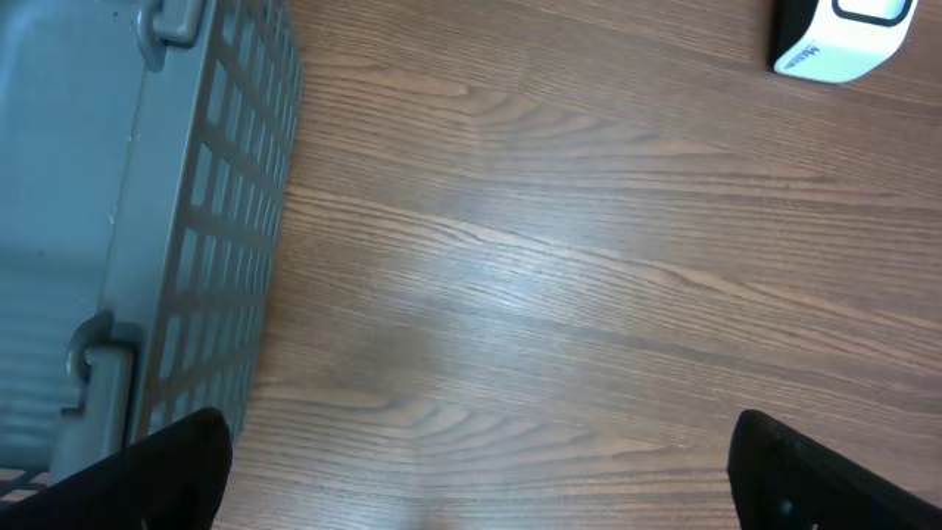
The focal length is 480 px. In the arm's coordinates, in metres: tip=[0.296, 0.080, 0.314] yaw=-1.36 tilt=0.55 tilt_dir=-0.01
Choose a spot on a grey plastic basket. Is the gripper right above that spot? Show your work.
Grey plastic basket: pixel (149, 119)
Going straight down, the gripper lands at: (424, 333)
Offset right in the picture ≈ -0.100 m
Offset up in the picture ≈ 0.087 m
Picture right, in the arm's axes = (cos(yaw), sin(yaw)) = (cos(-1.36), sin(-1.36)) = (0.209, -0.978)
Picture up, in the arm's axes = (-sin(yaw), cos(yaw)) = (0.978, 0.209)
Move = offset right × picture right + offset up × picture up = -0.100 × (0.209, -0.978) + 0.087 × (0.978, 0.209) = (0.064, 0.116) m
Goal = tip + move = (0.296, 0.080) + (0.064, 0.116) = (0.360, 0.196) m
Distance to move = √(0.064² + 0.116²) = 0.132 m
Lined up (within 0.02 m)? 0.132 ≥ 0.02, so no
